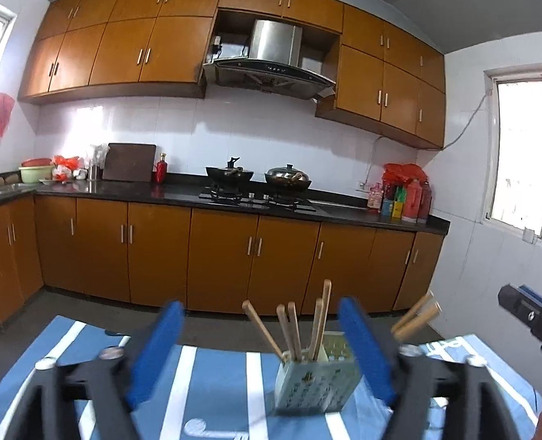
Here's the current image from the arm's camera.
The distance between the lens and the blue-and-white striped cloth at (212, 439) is 0.25 metres.
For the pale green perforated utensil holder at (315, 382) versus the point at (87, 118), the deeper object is the point at (87, 118).
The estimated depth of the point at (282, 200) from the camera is 1.63 metres.
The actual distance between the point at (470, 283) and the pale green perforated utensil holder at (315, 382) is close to 1.79 metres.
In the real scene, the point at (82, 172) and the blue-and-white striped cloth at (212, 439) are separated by 2.00 metres, point to point.
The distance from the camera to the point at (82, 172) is 1.54 metres.
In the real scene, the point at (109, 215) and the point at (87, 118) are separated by 1.04 metres, point to point.
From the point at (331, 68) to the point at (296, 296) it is 1.64 metres.
